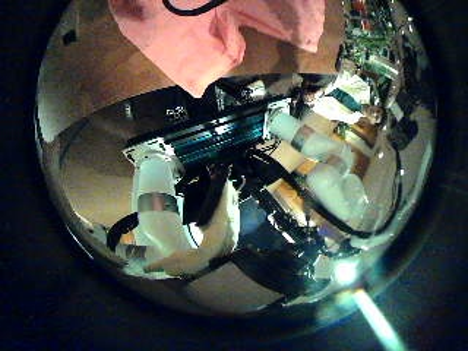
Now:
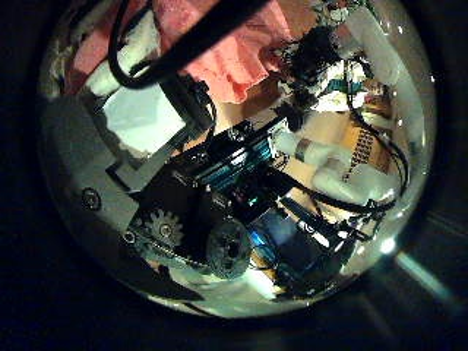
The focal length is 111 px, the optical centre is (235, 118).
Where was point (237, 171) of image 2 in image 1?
[218, 143]
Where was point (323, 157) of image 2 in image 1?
[325, 152]
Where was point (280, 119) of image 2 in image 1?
[284, 97]
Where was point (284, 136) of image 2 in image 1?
[283, 117]
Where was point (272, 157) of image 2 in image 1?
[262, 137]
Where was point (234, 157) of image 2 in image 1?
[221, 123]
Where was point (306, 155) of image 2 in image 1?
[305, 145]
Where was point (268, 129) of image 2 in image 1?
[269, 103]
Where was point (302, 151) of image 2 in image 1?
[302, 139]
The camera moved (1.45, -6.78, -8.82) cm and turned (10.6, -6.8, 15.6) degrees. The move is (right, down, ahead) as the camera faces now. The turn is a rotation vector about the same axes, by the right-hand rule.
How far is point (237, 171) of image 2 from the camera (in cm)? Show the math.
In image 1: (218, 143)
Lens distortion: small
Corrected for the turn = (218, 143) rotated by (-10.6, 6.8, -15.6) degrees = (241, 167)
Shift in x = 241 - 237 = 4 px, too small to triangulate
Depth ≈ 42.9 cm
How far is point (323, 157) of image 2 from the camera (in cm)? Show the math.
In image 1: (325, 152)
Lens distortion: too large to triangulate
Depth ≈ 28.7 cm
